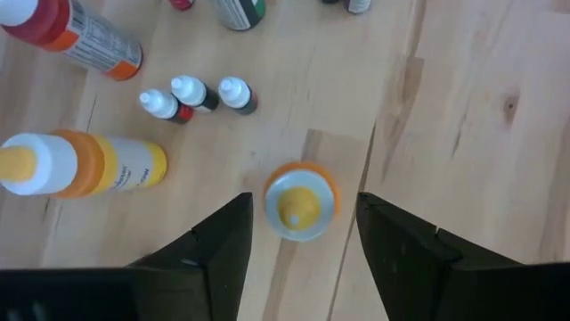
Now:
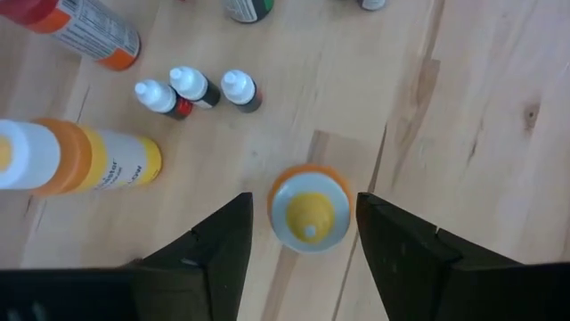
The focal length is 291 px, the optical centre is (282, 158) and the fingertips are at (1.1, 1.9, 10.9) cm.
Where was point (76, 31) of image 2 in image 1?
[83, 48]
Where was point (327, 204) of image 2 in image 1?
[312, 196]
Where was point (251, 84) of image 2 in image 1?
[246, 89]
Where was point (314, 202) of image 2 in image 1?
[300, 194]
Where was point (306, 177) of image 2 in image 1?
[295, 174]
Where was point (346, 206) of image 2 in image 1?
[331, 197]
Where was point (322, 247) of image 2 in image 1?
[311, 234]
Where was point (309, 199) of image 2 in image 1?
[296, 192]
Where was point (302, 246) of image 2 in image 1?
[293, 234]
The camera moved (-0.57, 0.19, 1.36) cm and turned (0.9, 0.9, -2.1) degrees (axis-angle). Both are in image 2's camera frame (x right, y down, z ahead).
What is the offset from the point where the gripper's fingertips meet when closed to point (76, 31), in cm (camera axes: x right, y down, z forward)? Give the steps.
Match in image 1: (83, 48)
Lens distortion: small
With the camera's turn undone = (83, 48) rotated by (-0.9, -0.9, 2.1) degrees = (82, 45)
Parallax in y = 45 - 31 = 14 px
Pixels from centre = 45 - 158 = -113 px
Depth = (focal length * move down - pixels from centre * move ahead) / parallax = (291 * 0.19 - (-113) * 1.36) / 14 = (55.29 - (-153.68)) / 14 = 208.97 / 14 = 14.9 cm
Right of the camera ~ -10.7 cm
Down from the camera ~ -6.6 cm
From the fingertips = (right, down, depth) - fingertips = (-10.7, -6.6, 14.9) - (1.1, 1.9, 10.9) = (-11.8, -8.5, 4.0) cm
Between the fingers? no
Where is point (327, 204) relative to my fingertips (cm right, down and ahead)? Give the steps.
Match in image 1: (312, 196)
Lens distortion: small
With the camera's turn undone = (312, 196) rotated by (-0.9, -0.9, 2.1) degrees = (306, 202)
Parallax in x = 306 - 327 = -21 px
Pixels from centre = 306 - 282 = 24 px
Depth = (focal length * move right - pixels from centre * move ahead) / parallax = (291 * (-0.57) - 24 * 1.36) / (-21) = (-165.87 - 32.64) / (-21) = -198.51 / (-21) = 9.5 cm
Right of the camera = (x - centre x) * depth / focal length = (327 - 282) * 9.5 / 291 = 1.5 cm
Down from the camera = (y - centre y) * depth / focal length = (204 - 158) * 9.5 / 291 = 1.5 cm
From the fingertips = (right, down, depth) - fingertips = (1.5, 1.5, 9.5) - (1.1, 1.9, 10.9) = (0.4, -0.4, -1.4) cm
Between the fingers? yes
